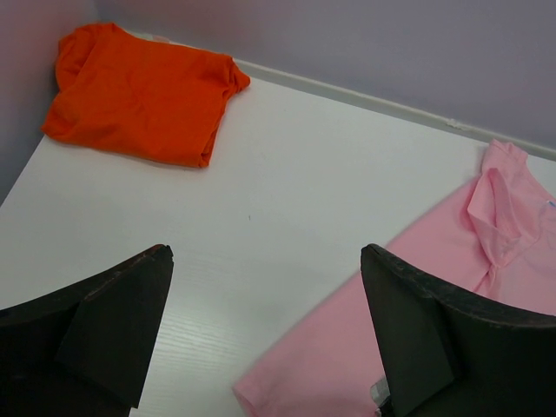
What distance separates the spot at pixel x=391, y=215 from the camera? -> about 47.6 centimeters
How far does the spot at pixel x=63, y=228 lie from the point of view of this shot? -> about 38.5 centimeters
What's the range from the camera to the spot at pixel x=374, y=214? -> about 47.2 centimeters
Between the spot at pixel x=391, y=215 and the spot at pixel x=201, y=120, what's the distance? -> about 29.1 centimeters
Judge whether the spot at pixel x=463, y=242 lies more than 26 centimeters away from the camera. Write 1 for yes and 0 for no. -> 1
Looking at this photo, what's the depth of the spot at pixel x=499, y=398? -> about 6.2 centimeters
